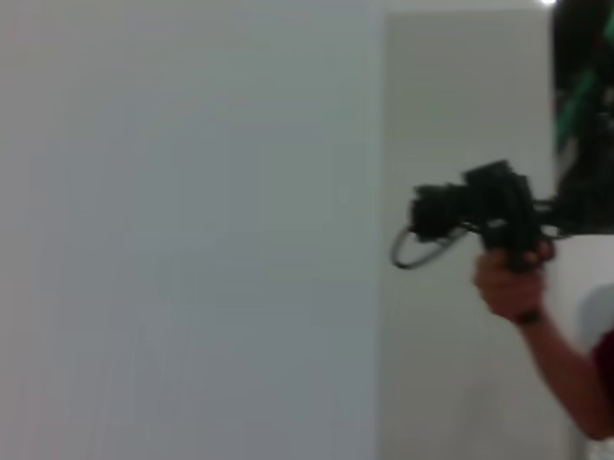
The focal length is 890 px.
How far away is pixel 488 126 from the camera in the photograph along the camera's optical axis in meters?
1.940

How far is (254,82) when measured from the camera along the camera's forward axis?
865 millimetres

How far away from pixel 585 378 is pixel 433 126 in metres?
0.901

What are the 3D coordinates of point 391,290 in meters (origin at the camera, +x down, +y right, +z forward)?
(0.126, 0.176, 1.848)

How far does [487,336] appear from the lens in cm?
183.0

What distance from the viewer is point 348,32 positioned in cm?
88.3

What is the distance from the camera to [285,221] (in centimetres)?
82.4

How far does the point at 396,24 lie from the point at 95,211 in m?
1.329

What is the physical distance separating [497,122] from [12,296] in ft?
4.470

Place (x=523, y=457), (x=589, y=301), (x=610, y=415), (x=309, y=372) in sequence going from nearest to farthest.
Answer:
(x=309, y=372)
(x=610, y=415)
(x=523, y=457)
(x=589, y=301)

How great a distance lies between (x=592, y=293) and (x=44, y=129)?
3.458 m

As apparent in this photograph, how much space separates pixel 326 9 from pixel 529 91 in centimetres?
116.8

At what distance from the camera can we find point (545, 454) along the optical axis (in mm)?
1786

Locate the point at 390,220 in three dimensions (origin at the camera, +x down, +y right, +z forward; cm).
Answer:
(-2.0, 17.9, 190.5)

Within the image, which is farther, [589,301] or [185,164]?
[589,301]

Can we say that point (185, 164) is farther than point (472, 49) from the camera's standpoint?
No

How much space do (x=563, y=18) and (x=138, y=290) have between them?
5.246 meters

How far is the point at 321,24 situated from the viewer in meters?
0.886

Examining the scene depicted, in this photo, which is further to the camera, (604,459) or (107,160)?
(604,459)

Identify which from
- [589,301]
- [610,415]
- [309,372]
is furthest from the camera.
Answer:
[589,301]

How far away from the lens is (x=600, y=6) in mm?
5497

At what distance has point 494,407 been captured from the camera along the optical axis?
1.799 metres

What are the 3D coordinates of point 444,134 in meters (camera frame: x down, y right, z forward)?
(-0.209, 0.300, 1.939)
